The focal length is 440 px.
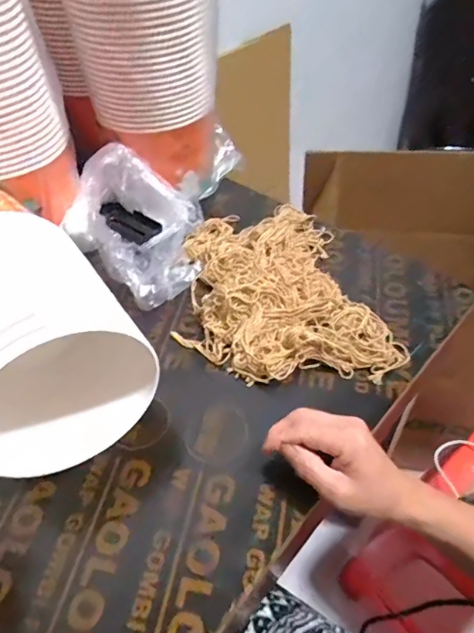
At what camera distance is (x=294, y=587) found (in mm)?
1017

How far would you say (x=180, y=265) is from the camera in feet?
1.987

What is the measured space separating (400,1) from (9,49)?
2.350 feet

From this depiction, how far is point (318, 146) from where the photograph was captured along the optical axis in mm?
1750

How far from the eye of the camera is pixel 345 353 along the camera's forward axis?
0.486 metres

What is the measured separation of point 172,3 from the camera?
532 mm

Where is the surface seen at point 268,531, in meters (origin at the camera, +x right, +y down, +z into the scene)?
(0.027, 0.187, 0.380)

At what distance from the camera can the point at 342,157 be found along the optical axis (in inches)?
43.73

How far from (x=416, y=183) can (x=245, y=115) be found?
85.8 cm

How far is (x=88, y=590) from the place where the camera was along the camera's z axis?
35.4 centimetres

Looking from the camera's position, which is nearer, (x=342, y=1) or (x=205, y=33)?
(x=205, y=33)

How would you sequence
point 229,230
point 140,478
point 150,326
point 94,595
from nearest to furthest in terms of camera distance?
point 94,595 → point 140,478 → point 150,326 → point 229,230

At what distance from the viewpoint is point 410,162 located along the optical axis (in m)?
1.056

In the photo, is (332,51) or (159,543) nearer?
(159,543)

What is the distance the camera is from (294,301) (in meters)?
0.546

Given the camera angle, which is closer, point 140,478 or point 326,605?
point 140,478

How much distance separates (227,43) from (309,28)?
38.5 cm

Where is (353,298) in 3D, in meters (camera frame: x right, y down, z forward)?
(0.147, -0.022, 0.556)

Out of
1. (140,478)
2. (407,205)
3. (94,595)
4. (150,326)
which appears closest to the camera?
(94,595)

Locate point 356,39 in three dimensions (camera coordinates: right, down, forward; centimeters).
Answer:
(29.5, -68.2, 111.1)

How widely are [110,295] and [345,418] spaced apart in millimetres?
257

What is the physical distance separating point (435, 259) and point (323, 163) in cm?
50.2

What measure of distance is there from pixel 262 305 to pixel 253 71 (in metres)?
1.255
